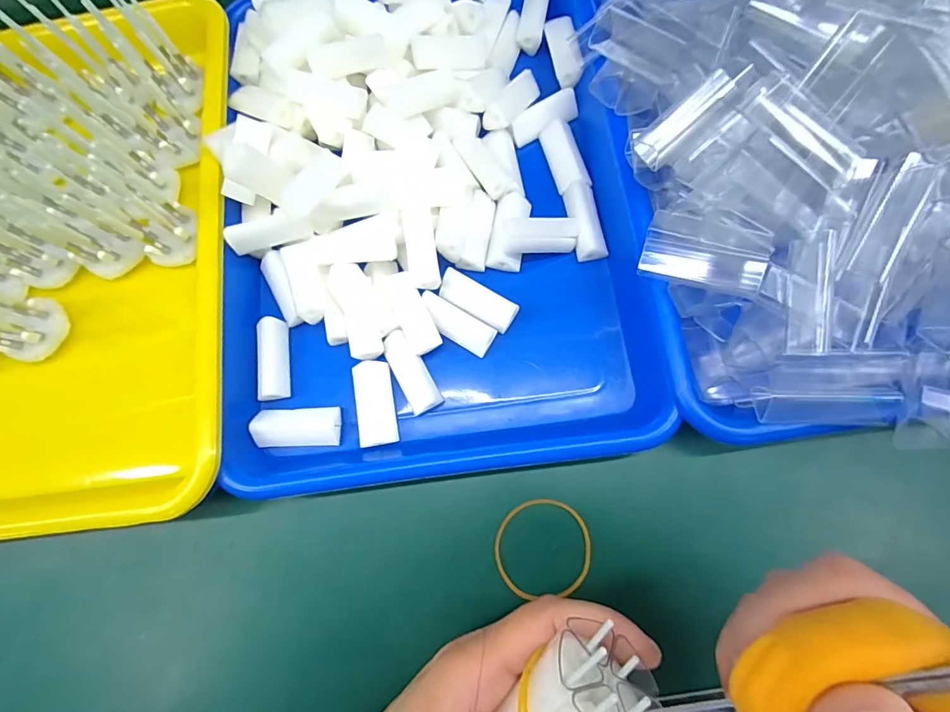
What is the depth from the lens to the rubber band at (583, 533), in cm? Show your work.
Edges: (534, 499), (534, 600)
True size parallel to the image plane ~ 5.3 cm
Size in the image = 600 - 499 = 101 px
Focal length ~ 460 px
Distance = focal length * true size / size in the image = 460 * 5.3 / 101 = 24.1 cm
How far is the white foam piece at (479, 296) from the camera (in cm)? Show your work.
Edges: (442, 280), (513, 320)
True size parallel to the image plane ~ 4.7 cm
Size in the image = sqrt((513 - 442)**2 + (320 - 280)**2) = 81 px
Distance = focal length * true size / size in the image = 460 * 4.7 / 81 = 26.7 cm
